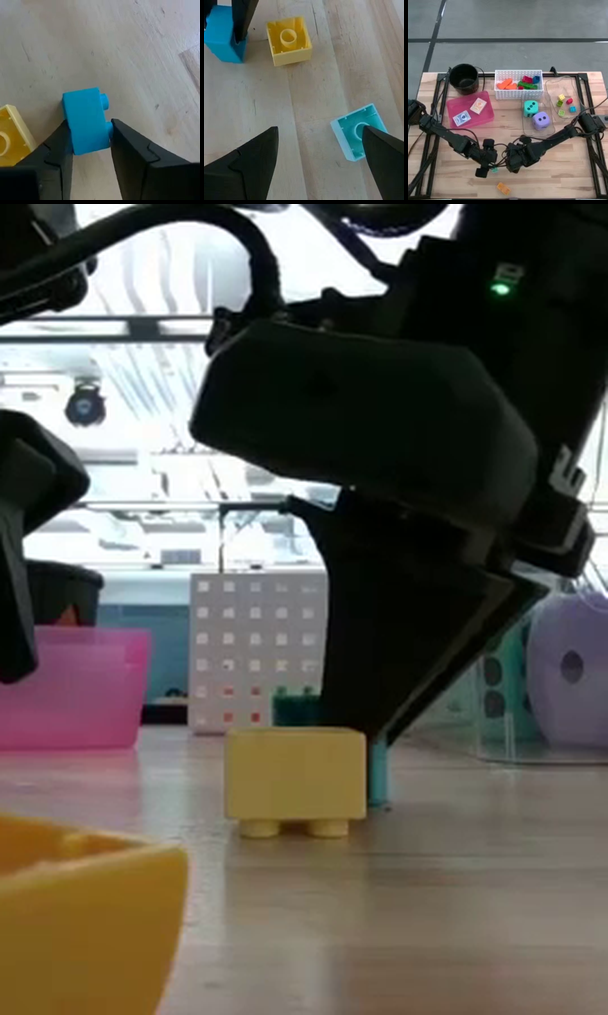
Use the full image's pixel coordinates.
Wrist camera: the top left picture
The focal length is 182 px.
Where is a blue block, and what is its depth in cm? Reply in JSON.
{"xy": [87, 125], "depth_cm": 9.2}
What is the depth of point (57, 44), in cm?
12.7
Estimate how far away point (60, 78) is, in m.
0.12
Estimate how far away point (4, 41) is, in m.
0.12
